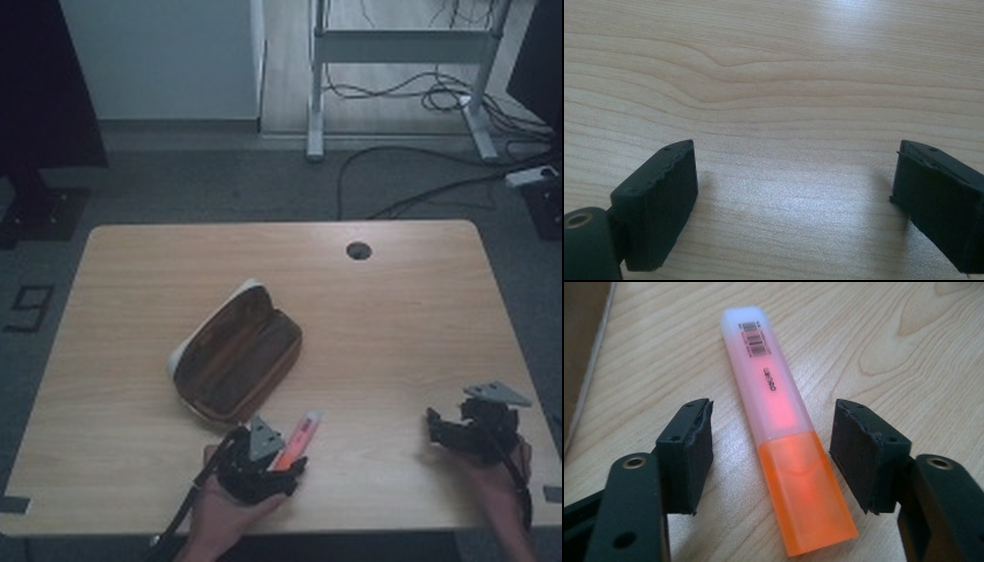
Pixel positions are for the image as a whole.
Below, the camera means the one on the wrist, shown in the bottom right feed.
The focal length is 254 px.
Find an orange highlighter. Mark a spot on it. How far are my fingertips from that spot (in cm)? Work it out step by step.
Where the fingertips would meet: pixel (767, 411), depth ≈ 10.8 cm
Orange highlighter: pixel (781, 434), depth ≈ 9.8 cm
Forward = object depth - fingertip depth = 9.8 - 10.8 = -1.0 cm
Right of the fingertips ≈ 0.5 cm
Down from the fingertips ≈ 0.9 cm
Total distance = sqrt(forward^2 + right^2 + down^2) = sqrt((-1.0)^2 + 0.5^2 + 0.9^2) = 1.4 cm
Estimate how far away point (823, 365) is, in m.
0.137
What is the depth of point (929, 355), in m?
0.145
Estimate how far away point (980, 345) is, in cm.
15.1
